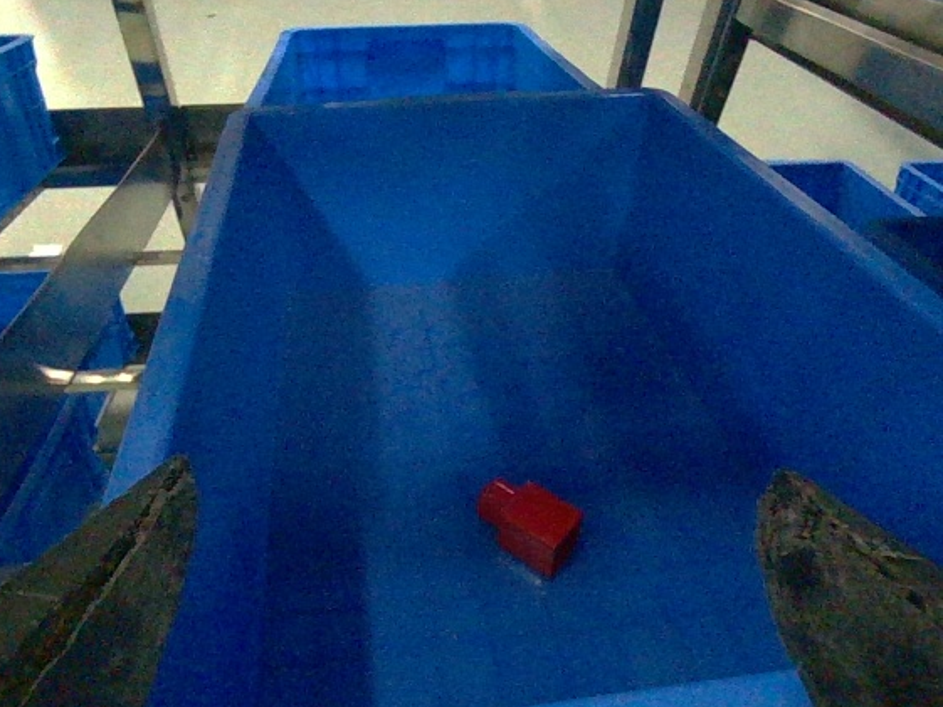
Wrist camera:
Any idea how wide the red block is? 2.4 in
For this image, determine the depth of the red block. 14.8 in
